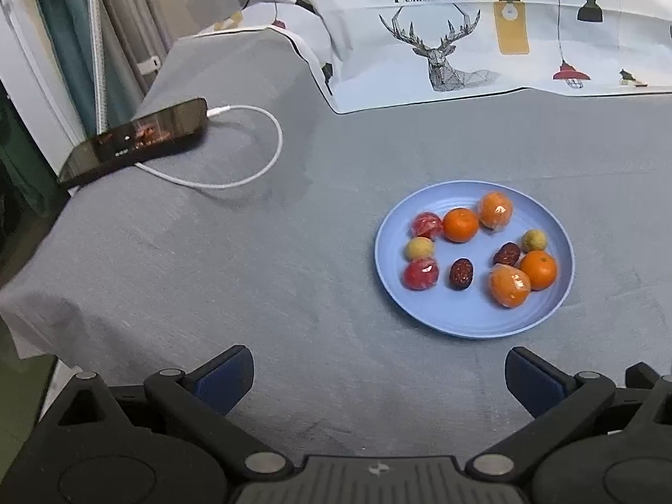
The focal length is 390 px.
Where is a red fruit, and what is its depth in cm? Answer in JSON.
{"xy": [420, 273], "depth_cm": 35.3}
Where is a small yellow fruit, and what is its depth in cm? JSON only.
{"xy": [420, 248], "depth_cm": 37.4}
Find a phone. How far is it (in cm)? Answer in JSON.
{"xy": [171, 130], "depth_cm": 29.4}
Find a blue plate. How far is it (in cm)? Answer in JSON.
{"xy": [470, 313], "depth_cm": 34.4}
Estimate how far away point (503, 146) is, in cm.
50.1
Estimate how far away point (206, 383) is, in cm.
9.9
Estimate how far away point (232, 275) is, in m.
0.279
